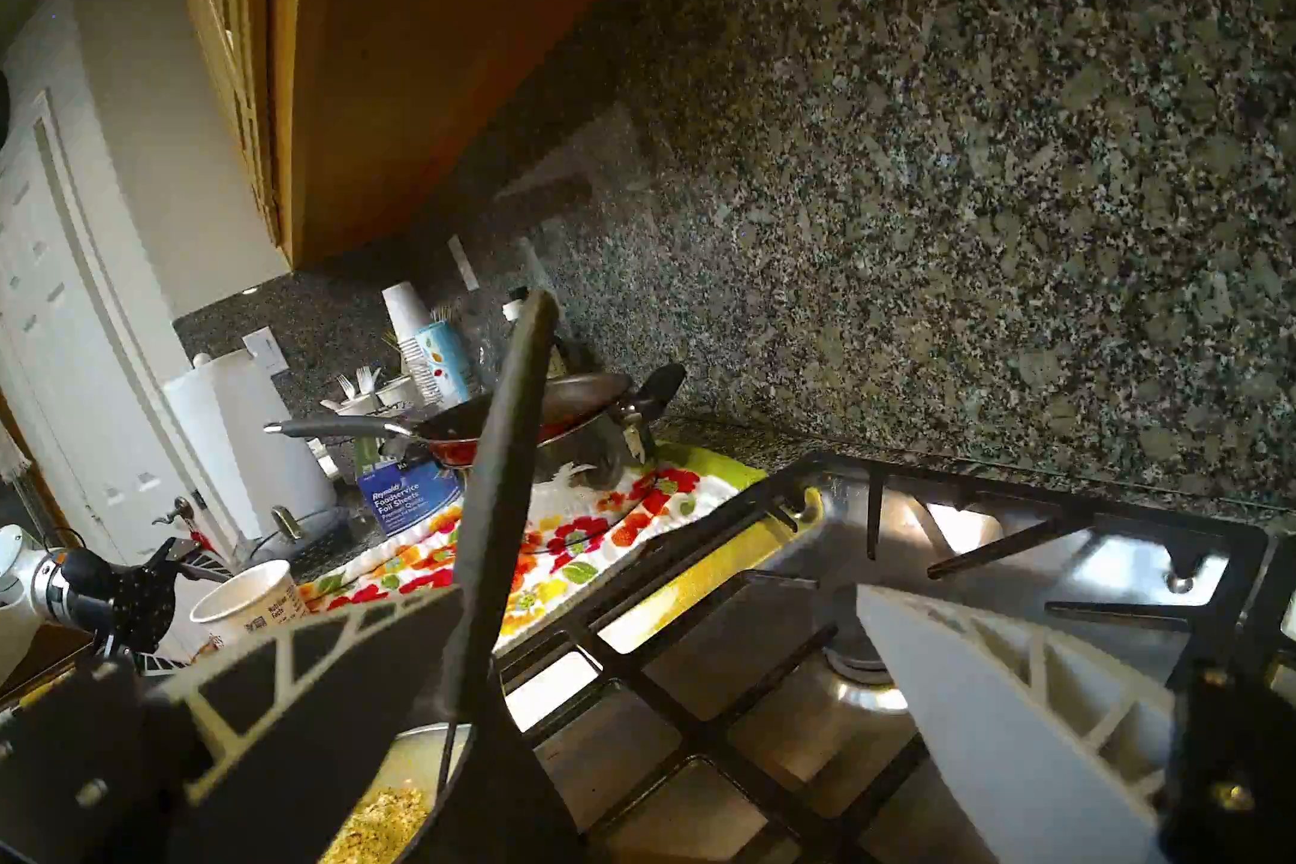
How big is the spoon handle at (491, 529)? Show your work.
Actual span ≈ 12.3 cm
Endpoints: (458, 722), (533, 292)
Span in the image = √((533 − 458)² + (722 − 292)²) = 436 px
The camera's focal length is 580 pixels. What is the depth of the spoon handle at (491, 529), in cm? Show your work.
Depth = focal length × actual span ÷ span in the image = 580 × 12.3 ÷ 436 = 16.4 cm
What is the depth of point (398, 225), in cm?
141.4
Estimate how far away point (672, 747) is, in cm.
25.7
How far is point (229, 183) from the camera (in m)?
1.30
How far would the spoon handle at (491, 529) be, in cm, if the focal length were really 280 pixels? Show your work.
Depth = focal length × actual span ÷ span in the image = 280 × 12.3 ÷ 436 = 7.9 cm
